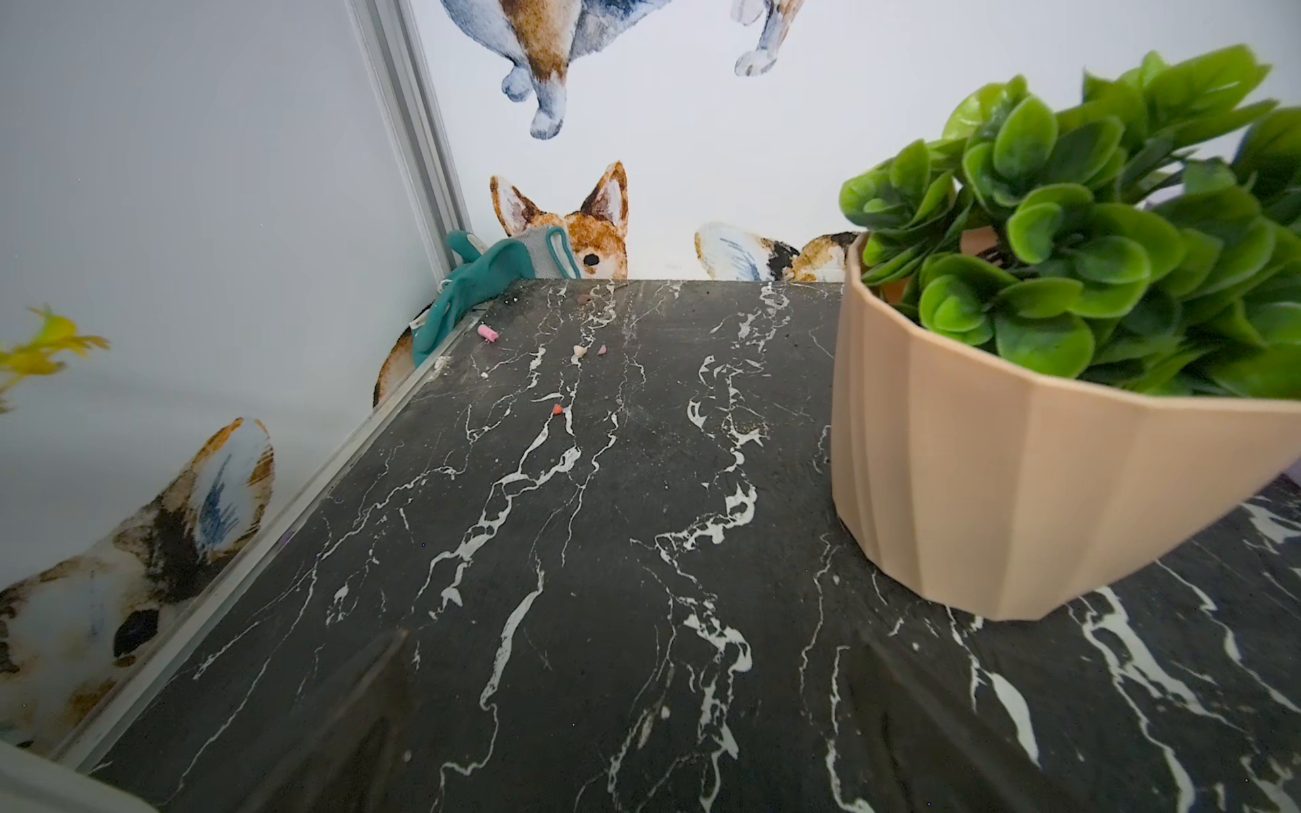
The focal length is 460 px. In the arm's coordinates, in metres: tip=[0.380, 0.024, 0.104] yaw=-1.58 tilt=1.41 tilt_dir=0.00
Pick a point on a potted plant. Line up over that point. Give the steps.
Potted plant: at (1068, 385)
Where the gripper would land: (655, 806)
Gap right in the picture ≈ 0.110 m
Gap up in the picture ≈ 0.046 m
Picture right, in the arm's axes = (cos(yaw), sin(yaw)) = (cos(-1.58), sin(-1.58)) = (-0.009, -1.000)
Picture up, in the arm's axes = (-sin(yaw), cos(yaw)) = (1.000, -0.009)
Move = gap right · picture right + gap up · picture up = 0.110 · (-0.009, -1.000) + 0.046 · (1.000, -0.009) = (0.045, -0.110) m
New position = tip + move = (0.380, 0.024) + (0.045, -0.110) = (0.425, -0.086) m
Distance to move = √(0.045² + (-0.110)²) = 0.119 m
Already lined up (within 0.02 m)? 0.119 ≥ 0.02, so no
